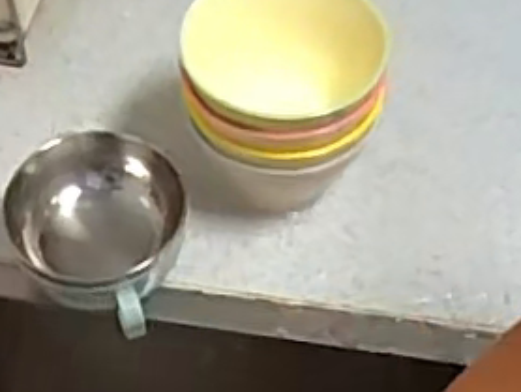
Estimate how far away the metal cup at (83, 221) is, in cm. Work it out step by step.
Edges: (135, 137), (68, 306)
Physical span ~ 11.1 cm
Apparent span = sqrt((135 - 68)**2 + (306 - 137)**2) = 182 px
Focal length ~ 1050 px
Distance from the camera = focal length * physical span / apparent span = 1050 * 11.1 / 182 = 64.0 cm
